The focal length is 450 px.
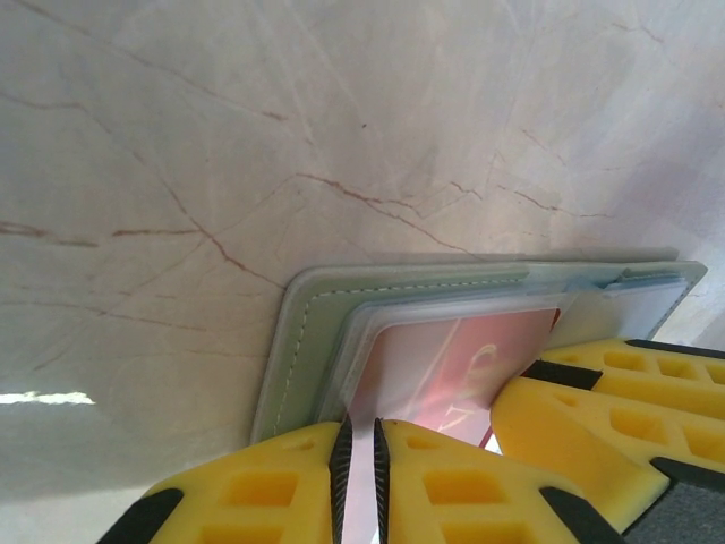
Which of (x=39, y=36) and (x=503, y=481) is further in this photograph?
(x=503, y=481)

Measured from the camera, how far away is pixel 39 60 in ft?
0.130

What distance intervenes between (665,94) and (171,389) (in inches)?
4.38

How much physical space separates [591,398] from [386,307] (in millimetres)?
59

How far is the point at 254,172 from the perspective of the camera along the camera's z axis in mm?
57

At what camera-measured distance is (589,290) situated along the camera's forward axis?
120 millimetres

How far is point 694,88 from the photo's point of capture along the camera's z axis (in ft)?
0.314

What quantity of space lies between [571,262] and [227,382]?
0.288 ft

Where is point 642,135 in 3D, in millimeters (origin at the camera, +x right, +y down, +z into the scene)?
(63, -30, 96)

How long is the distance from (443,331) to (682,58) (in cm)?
7.2

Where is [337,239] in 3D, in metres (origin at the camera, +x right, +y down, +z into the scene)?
(-0.003, -0.005, 0.070)

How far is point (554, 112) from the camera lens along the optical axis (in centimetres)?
7.8

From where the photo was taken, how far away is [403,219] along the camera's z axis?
0.245 feet

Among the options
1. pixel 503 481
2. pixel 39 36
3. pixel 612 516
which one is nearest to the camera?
pixel 39 36

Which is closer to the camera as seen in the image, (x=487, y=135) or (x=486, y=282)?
(x=487, y=135)

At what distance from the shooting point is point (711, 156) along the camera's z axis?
0.119m

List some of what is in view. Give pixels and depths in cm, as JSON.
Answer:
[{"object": "red credit card", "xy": [453, 363], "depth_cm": 9.8}]

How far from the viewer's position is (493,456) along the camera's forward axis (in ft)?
0.233
